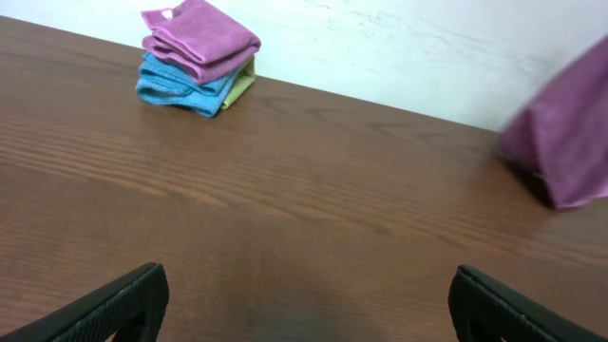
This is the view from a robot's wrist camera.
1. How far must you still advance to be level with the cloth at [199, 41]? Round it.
15in
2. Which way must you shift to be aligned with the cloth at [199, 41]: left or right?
left
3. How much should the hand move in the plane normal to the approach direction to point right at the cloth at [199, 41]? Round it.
left by 6in / up by 2in
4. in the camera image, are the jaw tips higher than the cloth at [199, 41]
no
